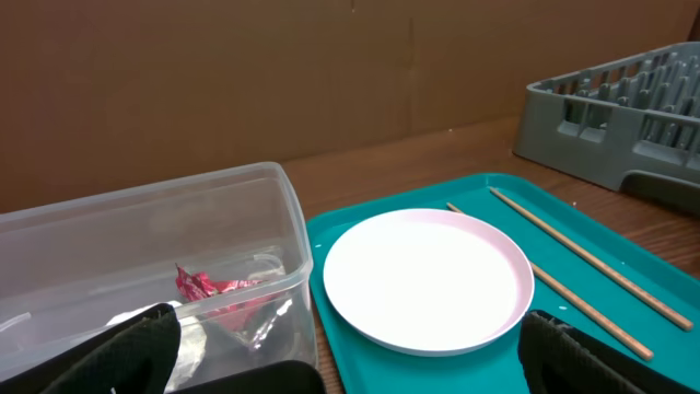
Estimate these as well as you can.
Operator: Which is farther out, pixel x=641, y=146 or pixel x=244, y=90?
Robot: Pixel x=244, y=90.
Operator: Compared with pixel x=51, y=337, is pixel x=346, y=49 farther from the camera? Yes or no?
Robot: Yes.
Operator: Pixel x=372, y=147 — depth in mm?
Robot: Approximately 639 millimetres.
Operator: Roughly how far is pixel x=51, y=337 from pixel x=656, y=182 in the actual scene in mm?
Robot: Approximately 650 millimetres.
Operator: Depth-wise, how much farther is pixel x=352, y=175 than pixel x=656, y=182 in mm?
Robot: Approximately 141 millimetres.
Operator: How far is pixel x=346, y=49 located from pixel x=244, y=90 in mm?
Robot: Approximately 171 millimetres.
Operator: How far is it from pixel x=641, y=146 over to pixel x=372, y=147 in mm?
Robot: Approximately 379 millimetres.
